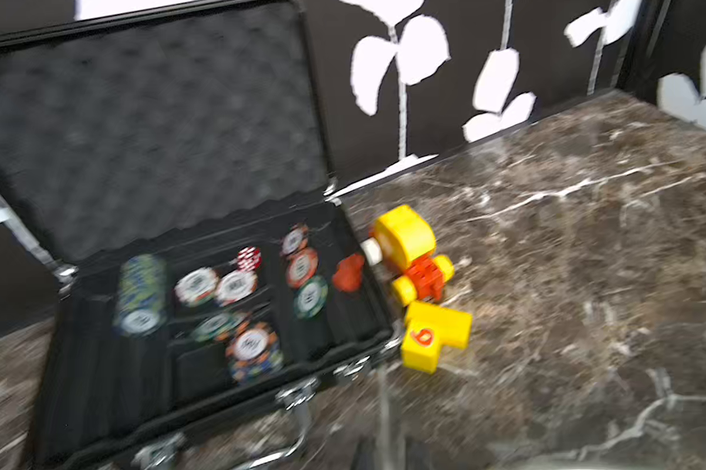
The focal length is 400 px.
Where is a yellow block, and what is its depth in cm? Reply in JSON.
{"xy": [446, 320], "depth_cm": 36.6}
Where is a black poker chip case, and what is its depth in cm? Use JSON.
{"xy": [137, 128], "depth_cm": 36.5}
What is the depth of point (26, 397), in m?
0.358
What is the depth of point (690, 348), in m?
0.349
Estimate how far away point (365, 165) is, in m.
0.565
